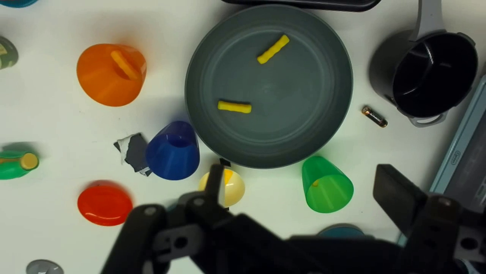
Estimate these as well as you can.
[INFO] which farther the black pot near [424, 60] or the green cup near [328, 185]: green cup
[INFO] line length the large dark grey plate near [296, 88] to the green cup near [328, 185] (centimeters): 19
[INFO] the green cup near [328, 185] breadth (centimeters): 9
